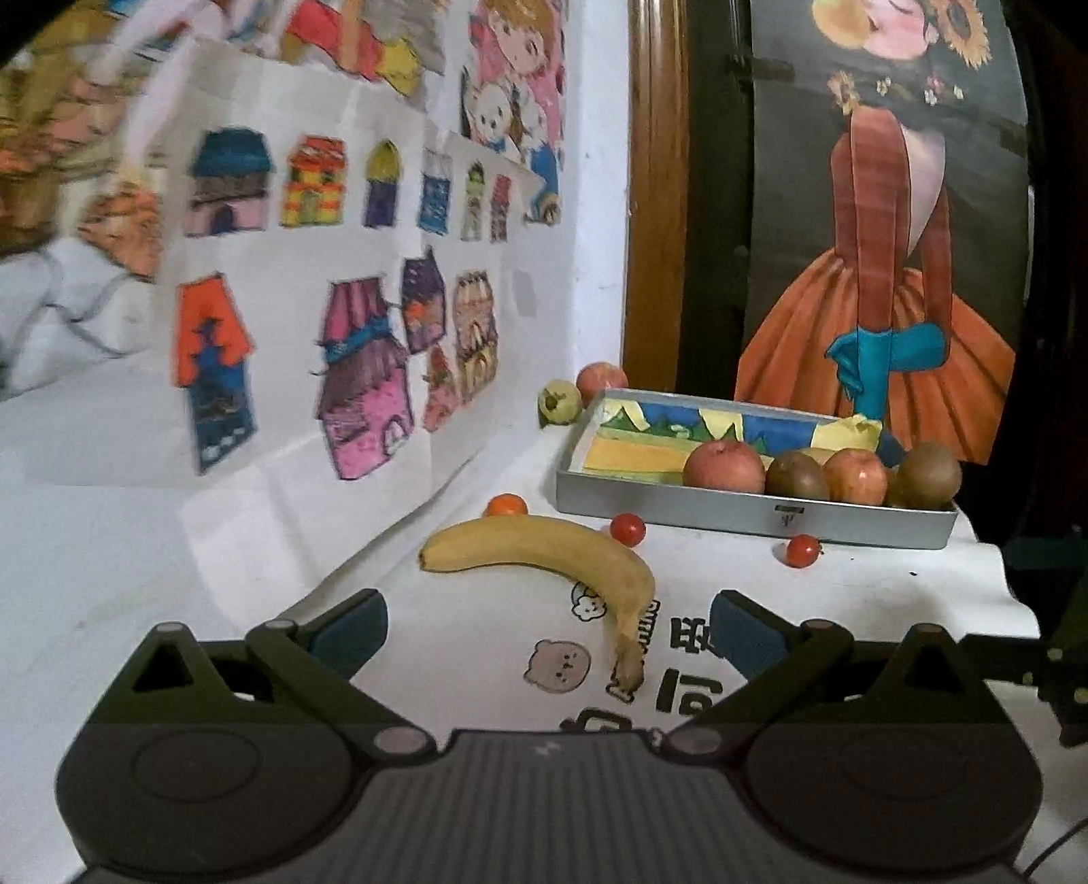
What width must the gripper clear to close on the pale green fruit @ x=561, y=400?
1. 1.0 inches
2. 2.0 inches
2. 2.0 inches
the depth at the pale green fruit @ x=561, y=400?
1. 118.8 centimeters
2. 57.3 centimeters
2. 57.3 centimeters
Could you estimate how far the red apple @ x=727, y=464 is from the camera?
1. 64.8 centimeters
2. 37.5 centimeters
2. 37.5 centimeters
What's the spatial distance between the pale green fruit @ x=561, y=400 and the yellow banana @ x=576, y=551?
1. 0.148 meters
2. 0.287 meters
2. 0.287 meters
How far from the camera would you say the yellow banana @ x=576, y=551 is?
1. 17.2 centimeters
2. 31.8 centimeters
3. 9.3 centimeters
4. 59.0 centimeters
2. 31.8 centimeters
